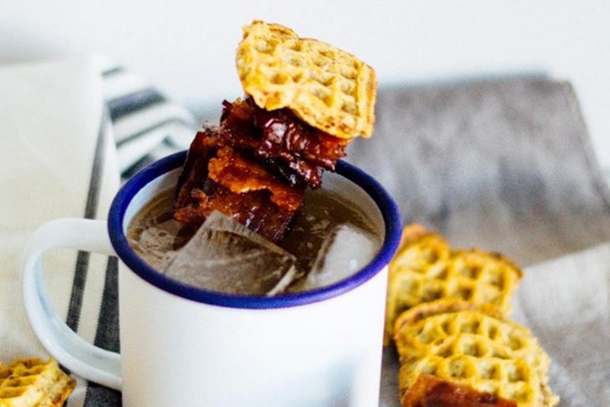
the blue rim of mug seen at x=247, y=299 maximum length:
8.2 centimetres
